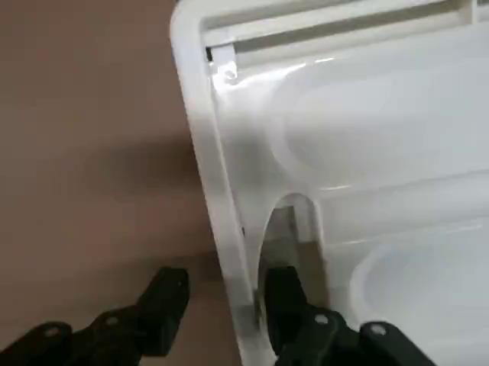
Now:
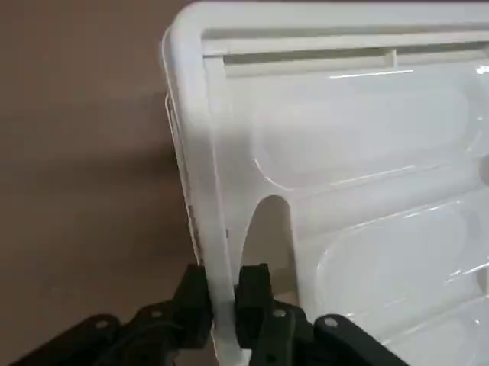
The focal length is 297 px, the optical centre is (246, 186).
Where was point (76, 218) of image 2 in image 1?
[58, 247]
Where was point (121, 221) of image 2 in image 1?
[123, 253]
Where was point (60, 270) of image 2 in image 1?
[40, 321]
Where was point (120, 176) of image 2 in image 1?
[118, 182]
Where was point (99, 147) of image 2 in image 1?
[85, 135]
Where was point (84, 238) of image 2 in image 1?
[70, 277]
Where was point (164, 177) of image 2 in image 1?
[188, 184]
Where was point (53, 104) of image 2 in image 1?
[11, 66]
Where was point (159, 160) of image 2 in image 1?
[179, 156]
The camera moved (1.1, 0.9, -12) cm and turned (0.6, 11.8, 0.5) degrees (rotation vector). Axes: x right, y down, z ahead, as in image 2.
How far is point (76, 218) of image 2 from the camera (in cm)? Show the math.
In image 1: (58, 247)
Lens distortion: small
Without the rotation = (58, 247) rotated by (-0.6, -11.8, -0.5) degrees = (-42, 264)
Parallax in x = -42 - 76 = -118 px
Pixels from centre = -42 - 246 = -288 px
Depth = (focal length * move right - pixels from centre * move ahead) / parallax = (297 * 1.1 - (-288) * (-12)) / (-118) = (326.7 - 3456) / (-118) = -3129.3 / (-118) = 26.5 cm
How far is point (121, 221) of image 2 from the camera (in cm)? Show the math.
In image 1: (123, 253)
Lens distortion: small
Without the rotation = (123, 253) rotated by (-0.6, -11.8, -0.5) degrees = (44, 266)
Parallax in x = 44 - 121 = -77 px
Pixels from centre = 44 - 246 = -202 px
Depth = (focal length * move right - pixels from centre * move ahead) / parallax = (297 * 1.1 - (-202) * (-12)) / (-77) = (326.7 - 2424) / (-77) = -2097.3 / (-77) = 27.2 cm
